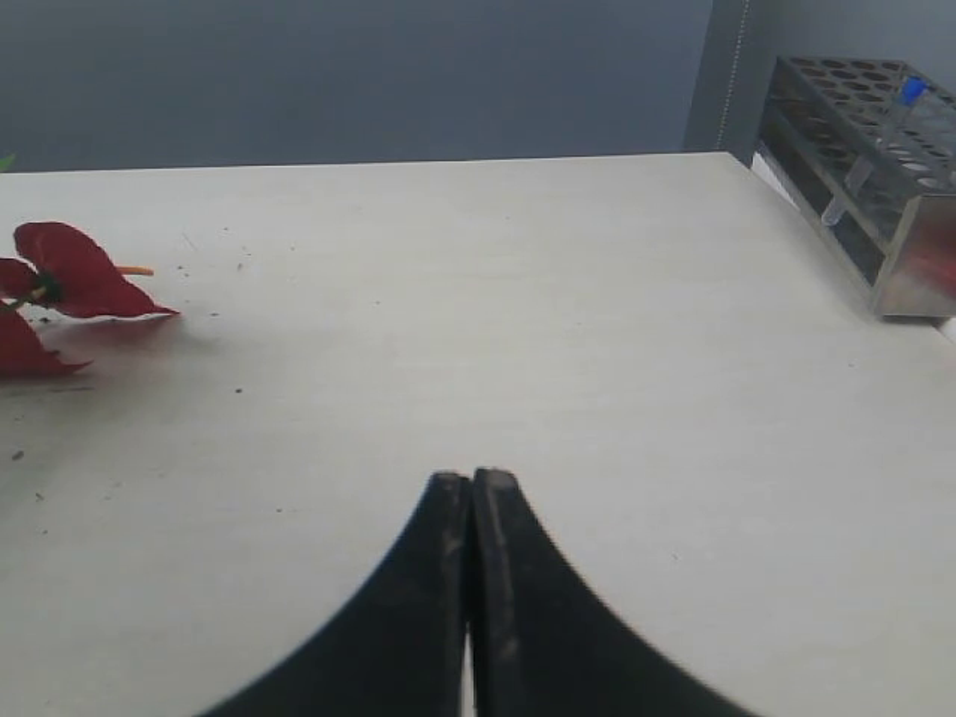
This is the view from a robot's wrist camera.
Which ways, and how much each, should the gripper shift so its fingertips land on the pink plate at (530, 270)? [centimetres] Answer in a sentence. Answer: I don't see the pink plate anywhere in the frame.
